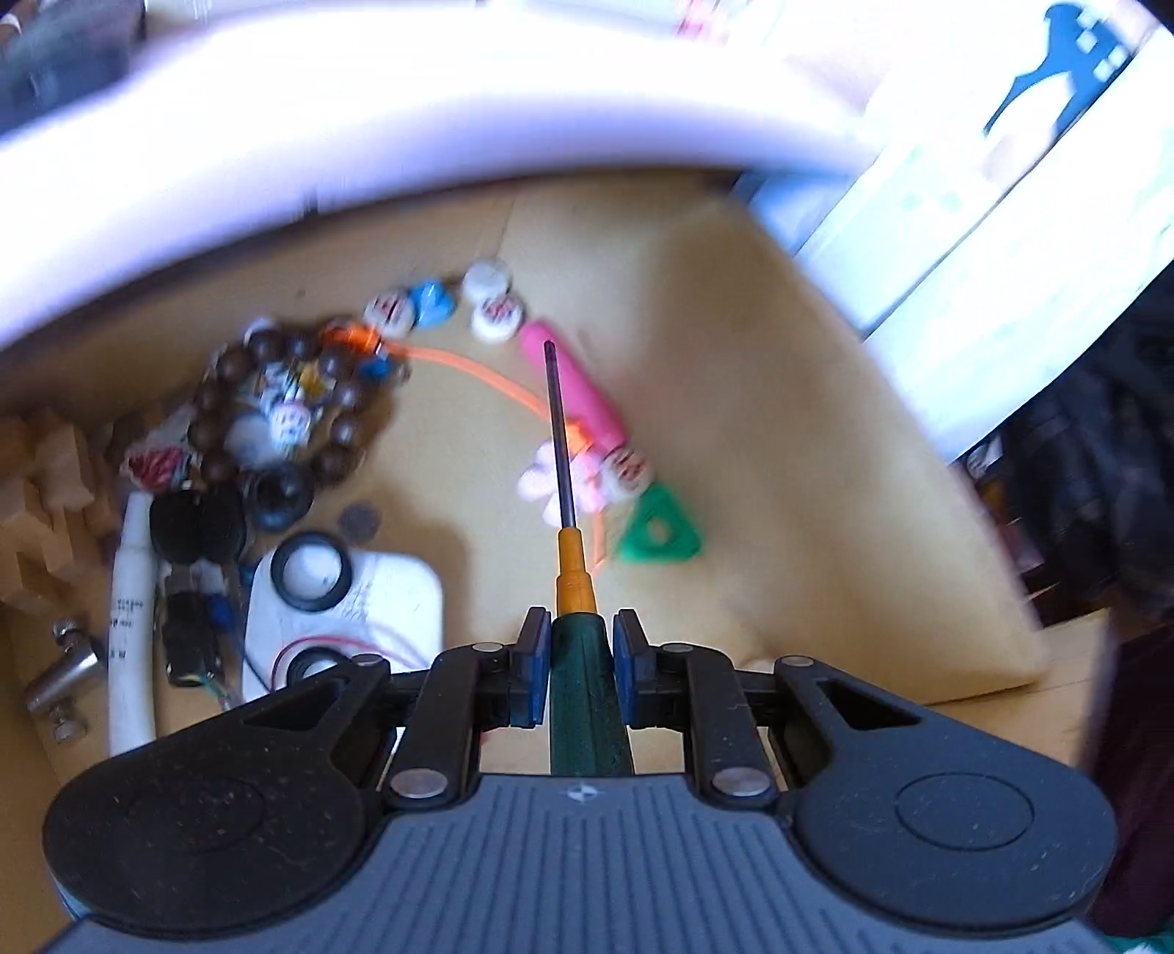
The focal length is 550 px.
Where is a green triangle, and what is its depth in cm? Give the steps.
Position in the image: (656, 531)
Opposite edges: (657, 483), (658, 563)
Span in pixels = sqrt((658 - 657)**2 + (563 - 483)**2) = 80 px
Real span ~ 4.2 cm
Depth = focal length * real span / span in pixels = 550 * 4.2 / 80 = 28.9 cm
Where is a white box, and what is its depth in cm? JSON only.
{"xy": [367, 607], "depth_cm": 20.1}
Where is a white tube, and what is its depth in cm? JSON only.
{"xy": [130, 588], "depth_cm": 16.6}
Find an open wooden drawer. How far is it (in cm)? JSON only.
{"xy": [844, 478], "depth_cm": 19.2}
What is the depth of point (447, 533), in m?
0.247
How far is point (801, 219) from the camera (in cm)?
24.5
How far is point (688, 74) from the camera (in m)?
0.114
